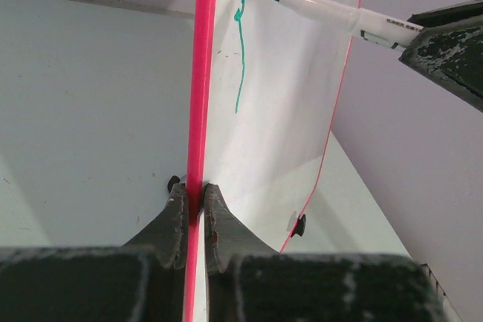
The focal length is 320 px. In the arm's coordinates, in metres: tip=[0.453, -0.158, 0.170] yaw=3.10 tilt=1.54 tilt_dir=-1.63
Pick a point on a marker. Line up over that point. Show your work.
Marker: pixel (324, 10)
Spot straight below the gripper: (71, 277)
Error right in the picture: about 0.000 m
Error up in the picture: about 0.046 m
Picture right, in the arm's axes = (cos(yaw), sin(yaw)) = (cos(3.10), sin(3.10)) = (-0.999, 0.042)
Picture up, in the arm's axes = (-sin(yaw), cos(yaw)) = (-0.042, -0.999)
Move = error right * picture right + error up * picture up = 0.000 * (-0.999, 0.042) + 0.046 * (-0.042, -0.999) = (-0.002, -0.046) m
New position = tip + move = (0.453, -0.158) + (-0.002, -0.046) = (0.451, -0.204) m
Length of the move = sqrt((-0.002)^2 + (-0.046)^2) = 0.046 m
Lined up before moving (within 0.02 m)? 0.046 >= 0.02, so no
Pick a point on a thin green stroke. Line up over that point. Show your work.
Thin green stroke: pixel (238, 16)
Spot straight below the gripper: (71, 277)
Error right in the picture: about -0.022 m (measured parallel to the ground, though from here the point appears right of the landing spot)
Error up in the picture: about 0.052 m
Picture right, in the arm's axes = (cos(yaw), sin(yaw)) = (cos(3.10), sin(3.10)) = (-0.999, 0.042)
Picture up, in the arm's axes = (-sin(yaw), cos(yaw)) = (-0.042, -0.999)
Move = error right * picture right + error up * picture up = -0.022 * (-0.999, 0.042) + 0.052 * (-0.042, -0.999) = (0.020, -0.053) m
New position = tip + move = (0.453, -0.158) + (0.020, -0.053) = (0.473, -0.211) m
Length of the move = sqrt(0.020^2 + (-0.053)^2) = 0.057 m
Lined up before moving (within 0.02 m)? 0.057 >= 0.02, so no
